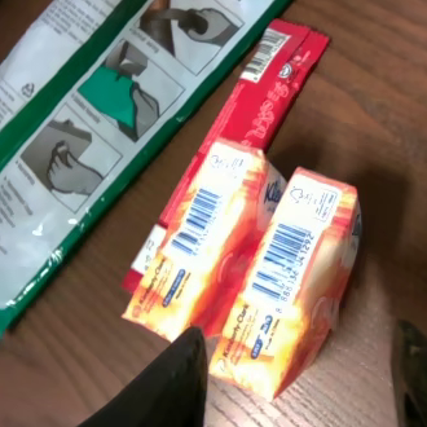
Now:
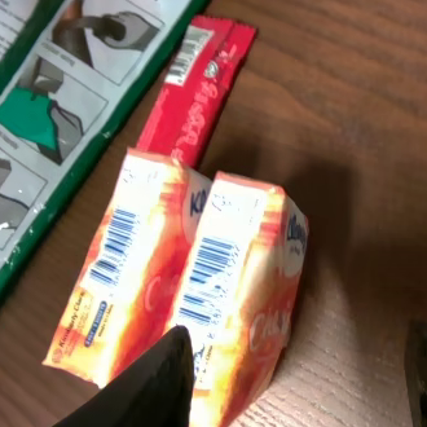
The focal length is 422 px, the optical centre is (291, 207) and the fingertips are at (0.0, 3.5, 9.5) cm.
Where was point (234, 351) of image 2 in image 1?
[297, 326]
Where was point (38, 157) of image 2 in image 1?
[116, 132]
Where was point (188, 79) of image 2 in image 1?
[263, 77]
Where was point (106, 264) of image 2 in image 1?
[187, 236]
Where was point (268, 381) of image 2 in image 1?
[312, 360]
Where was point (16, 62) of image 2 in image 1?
[103, 44]
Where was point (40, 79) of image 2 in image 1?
[125, 62]
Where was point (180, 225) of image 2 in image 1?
[255, 210]
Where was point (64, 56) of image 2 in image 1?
[149, 43]
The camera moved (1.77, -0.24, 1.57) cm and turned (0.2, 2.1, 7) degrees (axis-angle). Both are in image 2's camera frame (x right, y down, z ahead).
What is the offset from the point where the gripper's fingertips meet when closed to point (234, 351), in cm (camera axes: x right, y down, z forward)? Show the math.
Same point in image 1: (297, 326)
Lens distortion: small
Without the rotation = (297, 326) rotated by (-0.2, -2.1, -7) degrees = (296, 327)
Parallax in x = 296 - 234 = 62 px
Pixels from centre = 296 - 291 = 5 px
Depth = (focal length · move right - pixels from centre · move ahead) / parallax = (422 · 1.77 - 5 · 1.57) / 62 = (746.94 - 7.85) / 62 = 739.09 / 62 = 11.9 cm
Right of the camera = (x - centre x) · depth / focal length = (234 - 291) · 11.9 / 422 = -1.6 cm
Down from the camera = (y - centre y) · depth / focal length = (351 - 207) · 11.9 / 422 = 4.1 cm
Offset = (right, down, depth) - fingertips = (-1.6, 4.1, 11.9) - (0.0, 3.5, 9.5) = (-1.6, 0.6, 2.4) cm
If I closed now, would that point be between the fingertips? no
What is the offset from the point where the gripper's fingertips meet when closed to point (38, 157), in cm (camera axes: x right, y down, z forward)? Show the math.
Same point in image 1: (116, 132)
Lens distortion: small
Without the rotation = (116, 132) rotated by (-0.2, -2.1, -7) degrees = (90, 155)
Parallax in x = 90 - 38 = 52 px
Pixels from centre = 90 - 291 = -201 px
Depth = (focal length · move right - pixels from centre · move ahead) / parallax = (422 · 1.77 - (-201) · 1.57) / 52 = (746.94 - (-315.57)) / 52 = 1062.51 / 52 = 20.4 cm
Right of the camera ≈ -12.4 cm
Down from the camera ≈ -2.5 cm
Offset = (right, down, depth) - fingertips = (-12.4, -2.5, 20.4) - (0.0, 3.5, 9.5) = (-12.4, -6.0, 10.9) cm
If I closed now, would that point be between the fingertips? no
